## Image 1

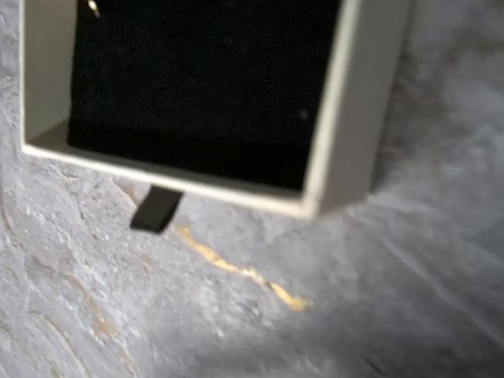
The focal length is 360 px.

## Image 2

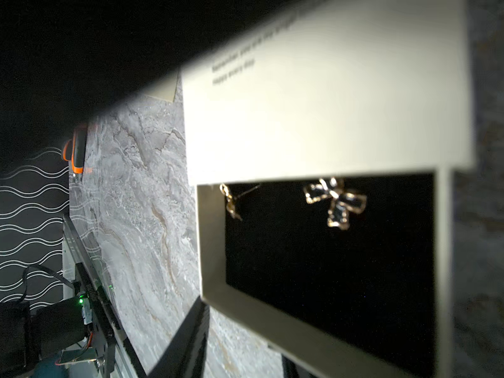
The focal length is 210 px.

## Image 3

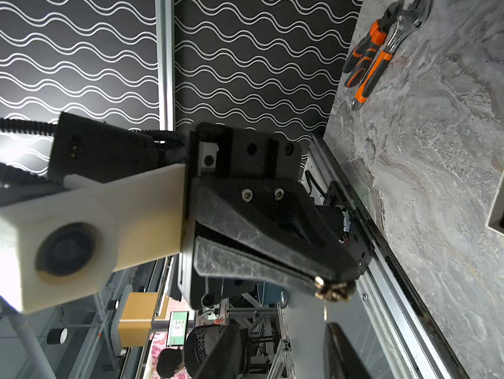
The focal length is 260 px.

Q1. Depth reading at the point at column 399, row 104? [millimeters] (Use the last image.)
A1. 369

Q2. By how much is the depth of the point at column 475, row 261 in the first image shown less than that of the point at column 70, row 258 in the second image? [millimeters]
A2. 389

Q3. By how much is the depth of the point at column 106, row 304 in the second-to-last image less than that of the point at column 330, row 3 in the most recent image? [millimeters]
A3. 253

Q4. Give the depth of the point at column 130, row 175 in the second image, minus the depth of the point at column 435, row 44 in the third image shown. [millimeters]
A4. -86

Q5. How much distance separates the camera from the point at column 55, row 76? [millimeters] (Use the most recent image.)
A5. 622

